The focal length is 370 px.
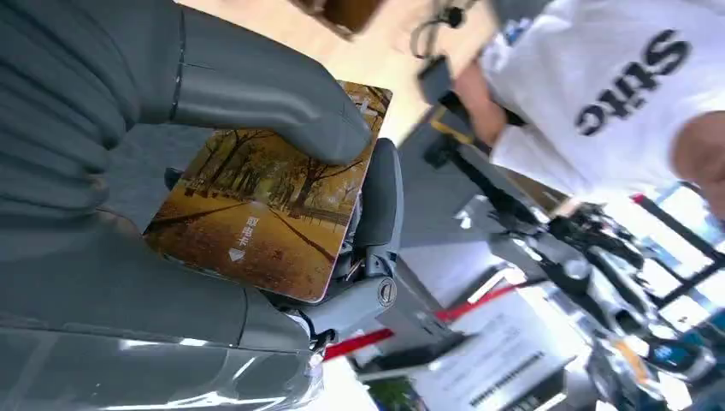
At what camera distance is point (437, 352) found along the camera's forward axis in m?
1.260

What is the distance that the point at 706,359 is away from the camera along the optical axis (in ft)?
5.393

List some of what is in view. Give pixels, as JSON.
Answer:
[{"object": "card", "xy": [267, 213]}]

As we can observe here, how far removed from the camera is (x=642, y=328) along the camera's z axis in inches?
61.34
